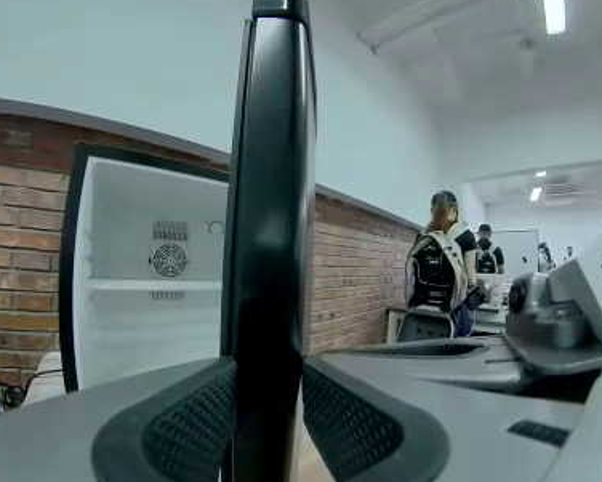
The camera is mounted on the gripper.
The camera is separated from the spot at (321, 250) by 1.27 metres.
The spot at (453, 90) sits 2.31 metres from the camera.
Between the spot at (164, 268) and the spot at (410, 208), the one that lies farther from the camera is the spot at (410, 208).
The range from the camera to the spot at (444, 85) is 2.26 metres.
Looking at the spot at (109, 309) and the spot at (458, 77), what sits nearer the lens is the spot at (109, 309).
